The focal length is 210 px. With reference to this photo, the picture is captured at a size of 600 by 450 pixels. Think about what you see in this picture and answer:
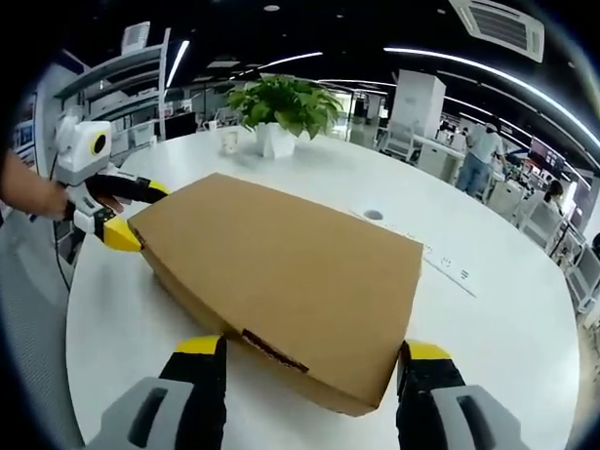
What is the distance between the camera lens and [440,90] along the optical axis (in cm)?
353.3

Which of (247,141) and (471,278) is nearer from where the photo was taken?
(471,278)

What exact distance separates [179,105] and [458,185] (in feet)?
23.61

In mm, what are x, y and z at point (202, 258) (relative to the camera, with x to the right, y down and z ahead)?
(-71, 23, 136)

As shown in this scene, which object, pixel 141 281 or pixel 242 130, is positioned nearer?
pixel 141 281

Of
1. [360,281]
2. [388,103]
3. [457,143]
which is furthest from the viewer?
[388,103]

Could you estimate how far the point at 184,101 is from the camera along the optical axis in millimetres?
4876

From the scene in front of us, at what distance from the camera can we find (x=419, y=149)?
257.0 centimetres

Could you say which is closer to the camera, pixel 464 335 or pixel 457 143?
pixel 464 335

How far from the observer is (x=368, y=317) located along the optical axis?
102 millimetres

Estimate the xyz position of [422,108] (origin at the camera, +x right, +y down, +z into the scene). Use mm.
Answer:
(2912, -2952, 3809)

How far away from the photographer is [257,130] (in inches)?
26.46

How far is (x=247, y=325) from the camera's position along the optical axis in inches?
3.81

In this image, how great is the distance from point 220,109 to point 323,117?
5.34 meters

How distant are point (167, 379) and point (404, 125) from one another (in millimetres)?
3561

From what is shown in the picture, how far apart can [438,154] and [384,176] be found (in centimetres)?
252.0

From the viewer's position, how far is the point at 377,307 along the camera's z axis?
0.11m

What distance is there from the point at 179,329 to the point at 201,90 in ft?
23.59

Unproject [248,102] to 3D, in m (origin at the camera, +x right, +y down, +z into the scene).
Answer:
(-0.175, -0.408, 0.584)

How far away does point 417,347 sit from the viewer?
7.9cm

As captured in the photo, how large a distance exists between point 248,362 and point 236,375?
18 mm

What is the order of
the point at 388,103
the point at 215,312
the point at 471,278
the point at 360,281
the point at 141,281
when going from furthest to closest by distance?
1. the point at 388,103
2. the point at 471,278
3. the point at 141,281
4. the point at 360,281
5. the point at 215,312

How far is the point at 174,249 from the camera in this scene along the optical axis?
0.467ft
